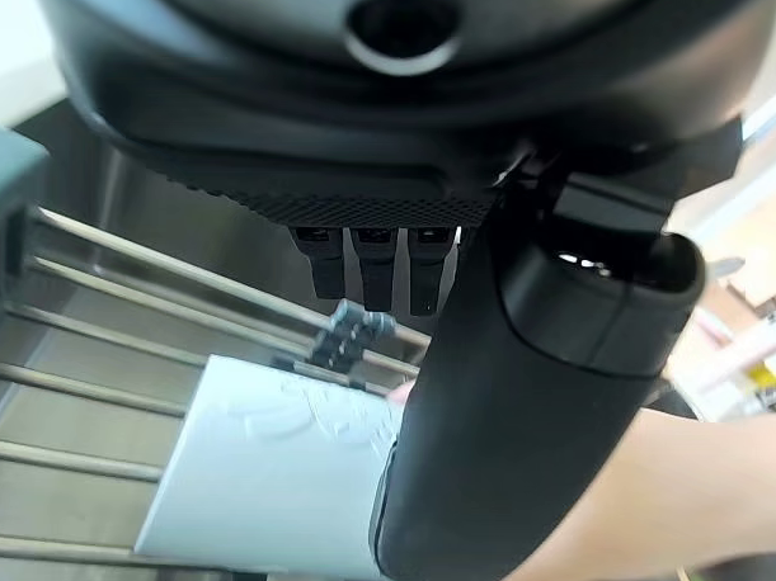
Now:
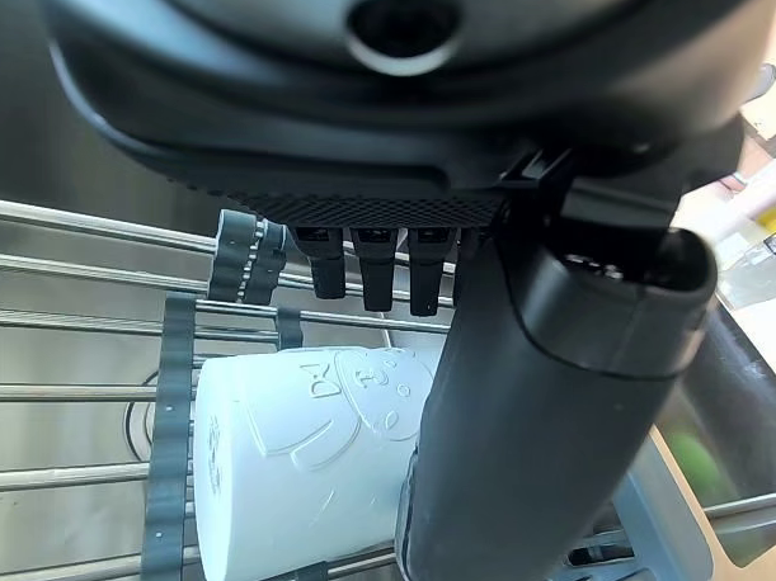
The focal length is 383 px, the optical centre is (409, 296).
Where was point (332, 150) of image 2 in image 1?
on the gripper
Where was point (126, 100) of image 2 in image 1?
on the gripper
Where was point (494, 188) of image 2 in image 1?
on the gripper
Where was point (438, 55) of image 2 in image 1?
on the gripper
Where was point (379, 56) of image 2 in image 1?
on the gripper
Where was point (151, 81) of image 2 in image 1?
on the gripper
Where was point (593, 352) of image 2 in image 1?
on the gripper
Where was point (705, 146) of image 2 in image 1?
on the gripper
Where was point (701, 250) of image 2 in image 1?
on the gripper
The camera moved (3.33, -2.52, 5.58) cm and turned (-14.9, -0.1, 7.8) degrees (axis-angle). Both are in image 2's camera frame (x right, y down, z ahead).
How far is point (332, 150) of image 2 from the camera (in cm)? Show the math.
In image 1: it moves with the camera, so can't triangulate
Estimated depth ≈ 5.4 cm
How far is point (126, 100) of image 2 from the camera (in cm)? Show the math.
In image 1: it moves with the camera, so can't triangulate
Estimated depth ≈ 4.8 cm
